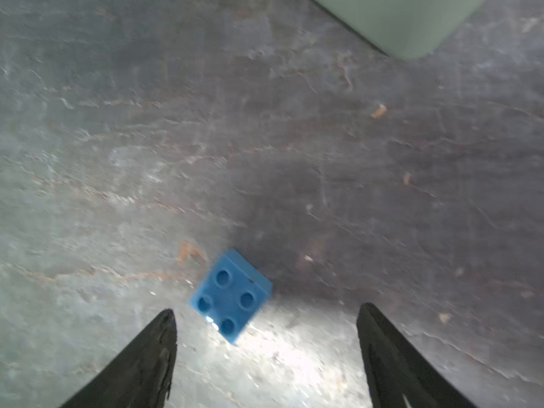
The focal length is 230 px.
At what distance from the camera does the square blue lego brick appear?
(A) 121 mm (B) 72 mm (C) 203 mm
(A)
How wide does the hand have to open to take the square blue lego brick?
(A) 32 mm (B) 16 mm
(A)
